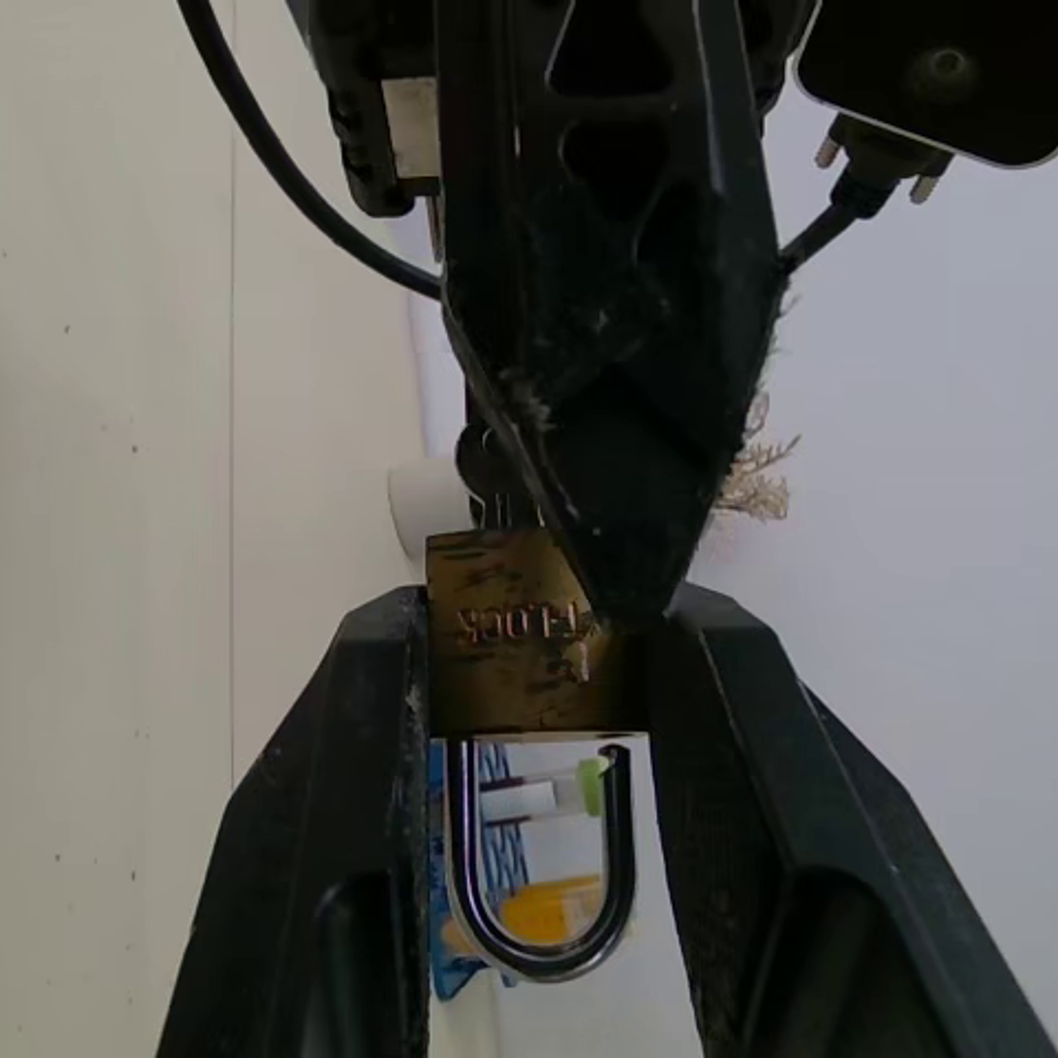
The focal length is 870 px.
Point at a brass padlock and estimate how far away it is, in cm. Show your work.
Location: (527, 666)
Endpoints: (531, 530), (539, 737)
Size in the image = √((539 - 531)² + (737 - 530)²) = 207 px
Physical size ≈ 2.2 cm
Depth = focal length × physical size / size in the image = 870 × 2.2 / 207 = 9.2 cm
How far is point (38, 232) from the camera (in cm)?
26.8
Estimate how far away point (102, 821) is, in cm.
24.2
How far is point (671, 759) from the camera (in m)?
0.080
